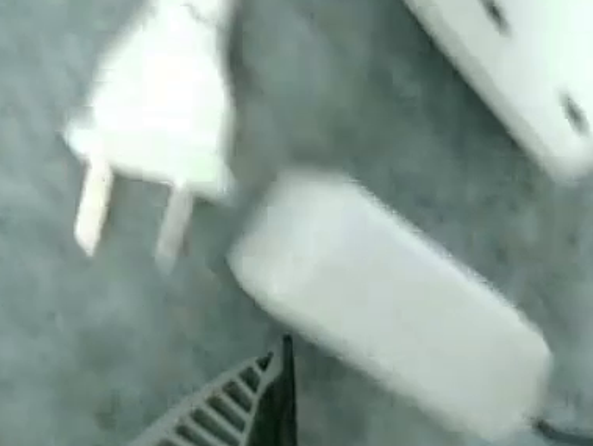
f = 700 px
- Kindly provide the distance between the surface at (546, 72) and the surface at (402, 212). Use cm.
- 3 cm.
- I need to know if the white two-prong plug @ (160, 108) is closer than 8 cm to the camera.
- No.
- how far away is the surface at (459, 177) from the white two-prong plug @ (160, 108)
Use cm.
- 5 cm.
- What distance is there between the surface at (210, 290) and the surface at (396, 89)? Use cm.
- 5 cm.
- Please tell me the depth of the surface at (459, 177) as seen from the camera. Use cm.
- 13 cm.
